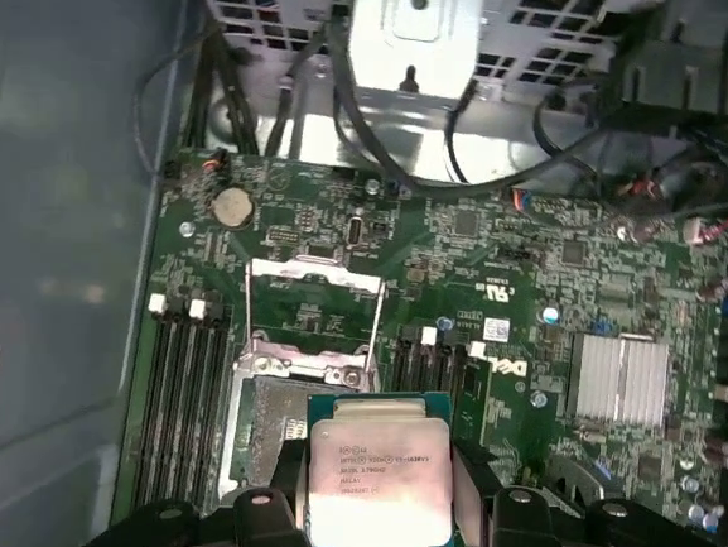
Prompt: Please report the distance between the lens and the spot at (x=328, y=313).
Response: Approximately 10.3 inches.

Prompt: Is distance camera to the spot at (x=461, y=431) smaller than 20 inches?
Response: yes

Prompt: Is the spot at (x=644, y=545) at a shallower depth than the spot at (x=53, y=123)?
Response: yes

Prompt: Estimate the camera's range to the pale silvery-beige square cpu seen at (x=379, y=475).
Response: About 6.0 inches.

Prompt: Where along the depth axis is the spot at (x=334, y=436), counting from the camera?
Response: Somewhere near 6.1 inches.

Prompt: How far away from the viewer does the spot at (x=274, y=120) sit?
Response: Close to 11.2 inches.

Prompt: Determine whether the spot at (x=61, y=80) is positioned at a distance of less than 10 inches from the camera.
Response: yes

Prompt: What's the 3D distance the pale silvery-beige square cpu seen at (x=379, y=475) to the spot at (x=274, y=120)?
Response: Approximately 8.1 inches.

